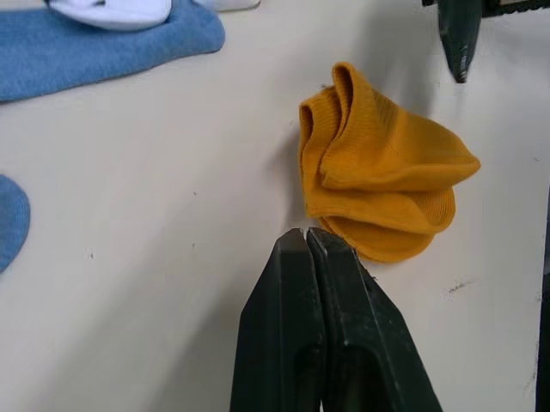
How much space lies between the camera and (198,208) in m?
0.168

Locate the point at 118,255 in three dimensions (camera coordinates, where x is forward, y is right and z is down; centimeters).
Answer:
(14.9, -7.0, 2.2)

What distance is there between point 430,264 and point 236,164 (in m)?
0.114

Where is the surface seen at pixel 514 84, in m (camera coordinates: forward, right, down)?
(0.266, 0.190, -0.096)

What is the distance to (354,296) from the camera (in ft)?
0.215

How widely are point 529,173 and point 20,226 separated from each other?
0.948ft

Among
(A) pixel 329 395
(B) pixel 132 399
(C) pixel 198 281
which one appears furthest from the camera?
(C) pixel 198 281

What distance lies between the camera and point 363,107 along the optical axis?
0.158 metres

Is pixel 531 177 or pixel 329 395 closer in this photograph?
pixel 329 395

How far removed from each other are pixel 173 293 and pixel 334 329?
10.3 centimetres

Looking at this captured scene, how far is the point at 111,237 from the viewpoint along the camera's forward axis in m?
0.153

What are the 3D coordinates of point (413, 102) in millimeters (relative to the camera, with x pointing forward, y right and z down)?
(234, 96, -71)

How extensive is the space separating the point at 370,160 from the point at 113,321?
0.134 metres

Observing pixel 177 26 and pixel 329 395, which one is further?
pixel 177 26

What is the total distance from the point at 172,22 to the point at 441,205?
204 mm

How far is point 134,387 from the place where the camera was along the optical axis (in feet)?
0.409

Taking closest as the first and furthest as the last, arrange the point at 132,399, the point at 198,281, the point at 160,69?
1. the point at 132,399
2. the point at 198,281
3. the point at 160,69

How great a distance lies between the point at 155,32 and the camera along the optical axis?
21.8cm

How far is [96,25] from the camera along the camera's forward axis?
20.7 cm

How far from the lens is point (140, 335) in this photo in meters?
0.134

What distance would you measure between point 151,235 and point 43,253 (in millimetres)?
45

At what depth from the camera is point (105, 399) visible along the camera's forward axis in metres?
0.121

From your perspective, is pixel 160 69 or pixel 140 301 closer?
pixel 140 301
